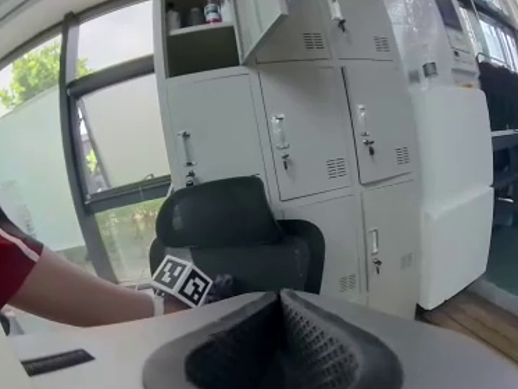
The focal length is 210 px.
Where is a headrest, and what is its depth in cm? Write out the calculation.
Location: (222, 213)
Opposite edges: (216, 181), (220, 246)
Apparent size = √((220 - 216)² + (246 - 181)²) = 65 px
True size ≈ 17.2 cm
Depth = focal length × true size / apparent size = 210 × 17.2 / 65 = 55.6 cm
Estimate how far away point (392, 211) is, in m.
0.745
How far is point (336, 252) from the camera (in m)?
0.725
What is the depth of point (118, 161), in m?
1.259
